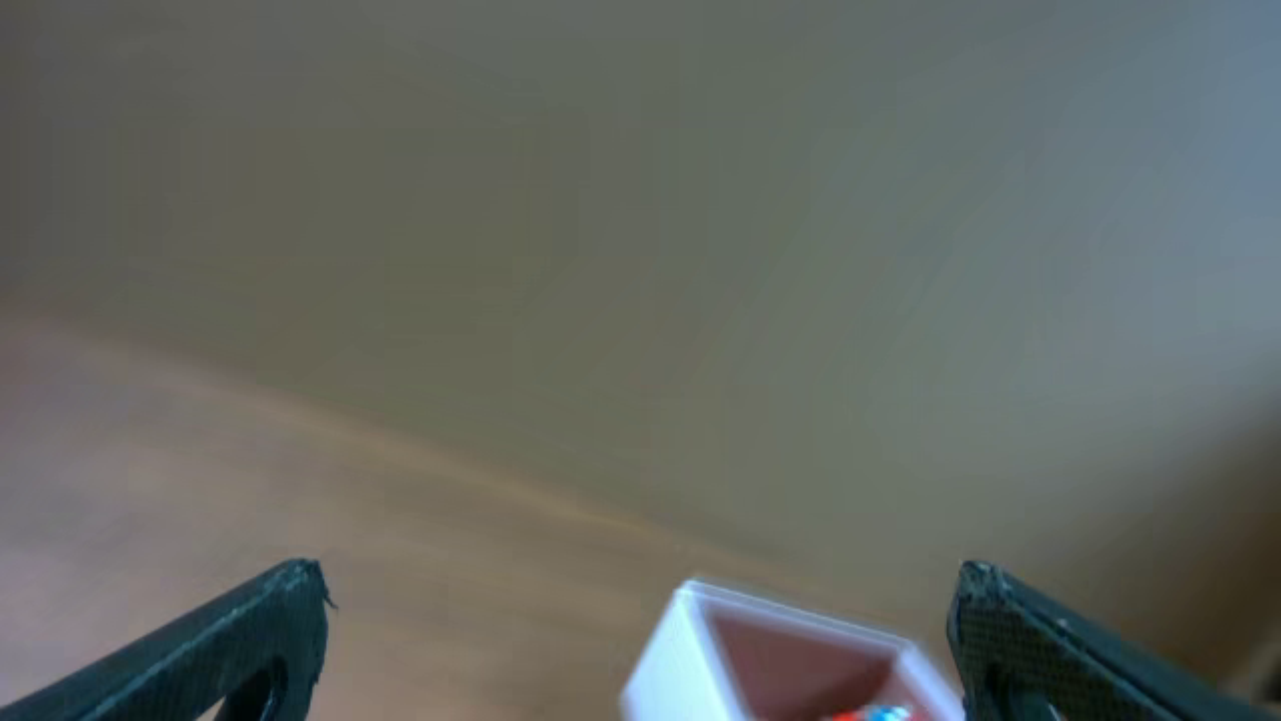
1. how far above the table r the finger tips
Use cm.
24.1
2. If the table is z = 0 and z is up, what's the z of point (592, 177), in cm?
30.3
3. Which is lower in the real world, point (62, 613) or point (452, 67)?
point (62, 613)
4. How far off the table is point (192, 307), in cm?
6.1
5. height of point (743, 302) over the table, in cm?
25.5
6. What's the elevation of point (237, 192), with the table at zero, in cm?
17.2
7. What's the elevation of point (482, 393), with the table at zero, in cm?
7.8
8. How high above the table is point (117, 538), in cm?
0.0
